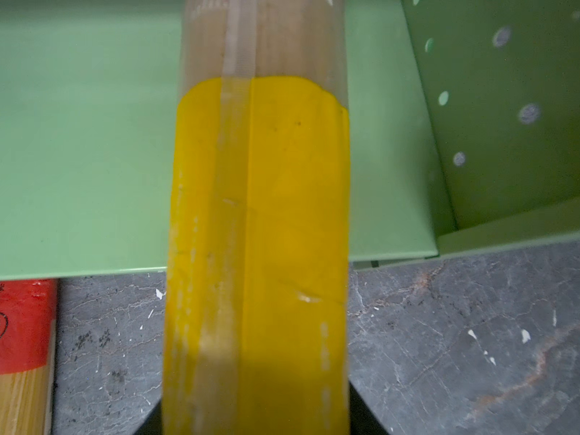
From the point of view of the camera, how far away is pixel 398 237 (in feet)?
0.373

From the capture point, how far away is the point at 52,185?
10.4 centimetres

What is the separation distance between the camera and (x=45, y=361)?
17.3 cm

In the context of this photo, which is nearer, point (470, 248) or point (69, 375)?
point (470, 248)

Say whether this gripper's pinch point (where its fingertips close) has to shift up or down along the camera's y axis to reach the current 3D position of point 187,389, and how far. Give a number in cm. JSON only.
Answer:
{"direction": "up", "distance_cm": 1.6}

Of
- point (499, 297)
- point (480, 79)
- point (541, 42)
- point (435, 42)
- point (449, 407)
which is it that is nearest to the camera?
point (541, 42)

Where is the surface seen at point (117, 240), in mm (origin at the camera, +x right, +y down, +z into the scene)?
(-79, 10, 103)

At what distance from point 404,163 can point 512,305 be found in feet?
0.720

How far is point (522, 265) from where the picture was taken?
0.850 feet

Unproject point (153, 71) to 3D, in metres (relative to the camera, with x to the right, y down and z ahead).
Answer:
(-0.073, -0.072, 0.122)

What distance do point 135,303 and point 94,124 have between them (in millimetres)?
151

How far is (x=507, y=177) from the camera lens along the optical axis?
9.3 cm

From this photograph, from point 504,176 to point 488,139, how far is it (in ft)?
0.051

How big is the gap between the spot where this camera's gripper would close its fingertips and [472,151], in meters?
0.113

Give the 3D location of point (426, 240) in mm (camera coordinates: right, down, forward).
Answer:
(59, 9, 115)

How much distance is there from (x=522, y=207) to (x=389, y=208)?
41 mm

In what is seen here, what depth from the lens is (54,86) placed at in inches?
4.50

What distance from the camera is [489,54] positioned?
99 mm

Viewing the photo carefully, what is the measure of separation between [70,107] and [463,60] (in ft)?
0.604

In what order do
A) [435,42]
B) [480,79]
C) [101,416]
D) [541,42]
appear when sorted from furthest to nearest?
1. [101,416]
2. [435,42]
3. [480,79]
4. [541,42]

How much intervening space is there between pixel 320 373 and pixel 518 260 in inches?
11.58

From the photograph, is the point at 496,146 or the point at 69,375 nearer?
the point at 496,146

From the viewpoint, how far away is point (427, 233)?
0.379 ft

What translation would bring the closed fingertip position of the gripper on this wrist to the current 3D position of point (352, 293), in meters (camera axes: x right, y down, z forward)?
(0.066, 0.015, 0.139)

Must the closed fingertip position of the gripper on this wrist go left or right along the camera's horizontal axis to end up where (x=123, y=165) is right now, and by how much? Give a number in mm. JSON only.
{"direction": "left", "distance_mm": 71}

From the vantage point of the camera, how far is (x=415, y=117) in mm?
129
